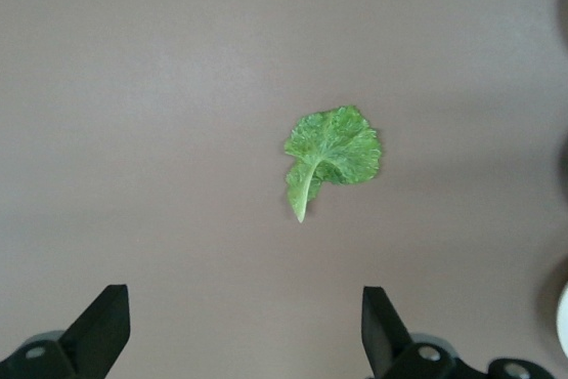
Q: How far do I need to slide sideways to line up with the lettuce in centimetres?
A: 9.8 cm right.
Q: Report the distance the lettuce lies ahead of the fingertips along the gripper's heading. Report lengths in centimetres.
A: Roughly 39.5 cm.
